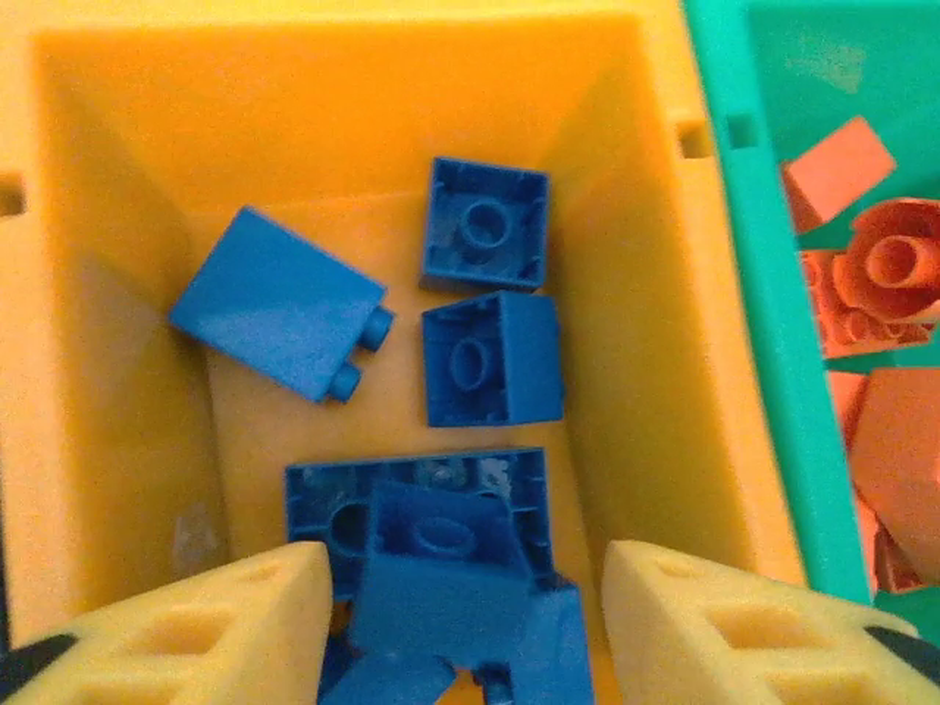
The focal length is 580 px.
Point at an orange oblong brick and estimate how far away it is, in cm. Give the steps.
Location: (849, 162)
Edge pixels: (813, 147), (850, 203)
Span in the image = sqrt((850 - 813)^2 + (203 - 147)^2) = 67 px
Physical span: about 1.9 cm
Distance = focal length * physical span / span in the image = 580 * 1.9 / 67 = 16.4 cm
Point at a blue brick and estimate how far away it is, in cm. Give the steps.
Location: (491, 344)
Edge pixels: (425, 362), (559, 355)
Span in the image = sqrt((559 - 425)^2 + (362 - 355)^2) = 134 px
Physical span: about 3.5 cm
Distance = focal length * physical span / span in the image = 580 * 3.5 / 134 = 15.1 cm
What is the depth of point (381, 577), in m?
0.111
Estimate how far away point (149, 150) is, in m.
0.116
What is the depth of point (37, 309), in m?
0.082
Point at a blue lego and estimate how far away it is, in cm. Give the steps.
Location: (282, 307)
Edge pixels: (205, 262), (351, 348)
Span in the image = sqrt((351 - 205)^2 + (348 - 262)^2) = 169 px
Physical span: about 3.8 cm
Distance = focal length * physical span / span in the image = 580 * 3.8 / 169 = 13.0 cm
